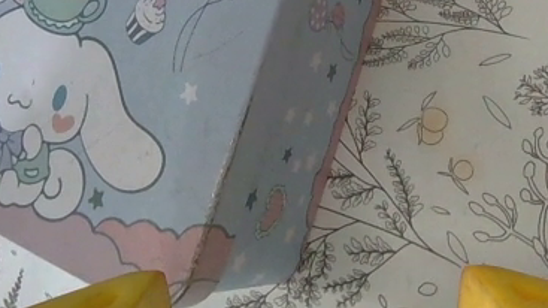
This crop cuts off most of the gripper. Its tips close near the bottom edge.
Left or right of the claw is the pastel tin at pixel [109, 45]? left
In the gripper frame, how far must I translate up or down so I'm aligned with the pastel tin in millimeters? up by 4 millimetres
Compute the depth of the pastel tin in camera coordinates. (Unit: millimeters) about 179 millimetres
